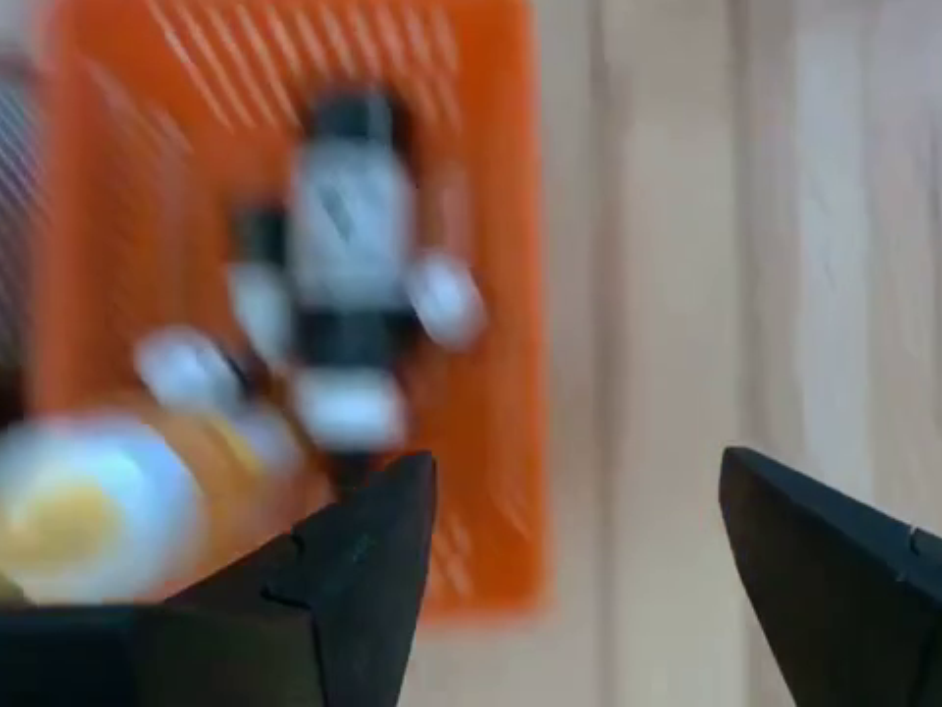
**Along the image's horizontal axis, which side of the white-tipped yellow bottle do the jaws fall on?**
right

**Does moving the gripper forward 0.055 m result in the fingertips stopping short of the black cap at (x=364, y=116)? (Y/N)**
Y

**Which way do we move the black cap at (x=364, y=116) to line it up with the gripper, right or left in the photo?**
right

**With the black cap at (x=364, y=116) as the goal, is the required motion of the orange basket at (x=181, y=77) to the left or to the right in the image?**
right

